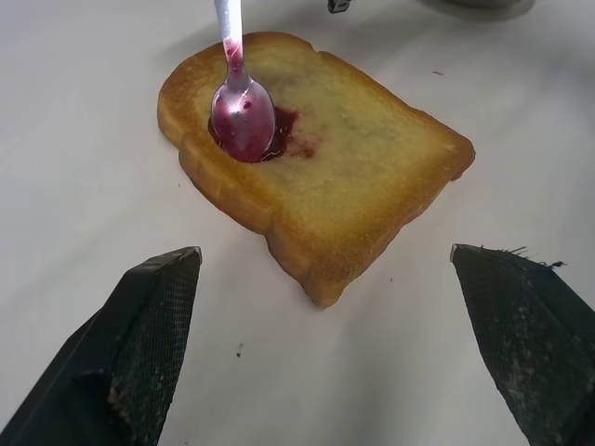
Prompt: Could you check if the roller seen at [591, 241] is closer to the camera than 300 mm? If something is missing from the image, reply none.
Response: none

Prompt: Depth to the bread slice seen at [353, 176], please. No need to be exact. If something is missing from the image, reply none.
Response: around 153 mm

